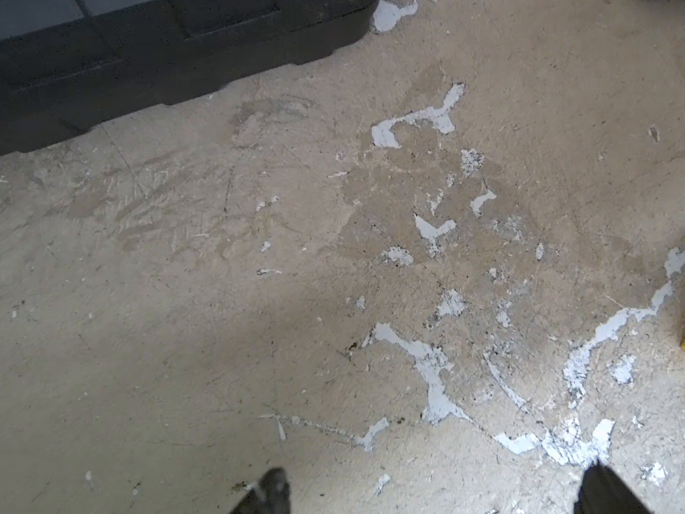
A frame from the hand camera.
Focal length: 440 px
Which of these is closer to the viewer: the point at x=47, y=39 or the point at x=585, y=135?
[A] the point at x=47, y=39
[B] the point at x=585, y=135
Answer: A
Q: distance between the point at x=47, y=330 and the point at x=47, y=39?
[A] 12 cm
[B] 18 cm
Answer: A
How far is the point at x=323, y=477 located from the point at x=111, y=511?
[A] 9 cm
[B] 13 cm
Answer: A
Say the depth of the point at x=47, y=330.
[A] 37 cm
[B] 24 cm
Answer: B
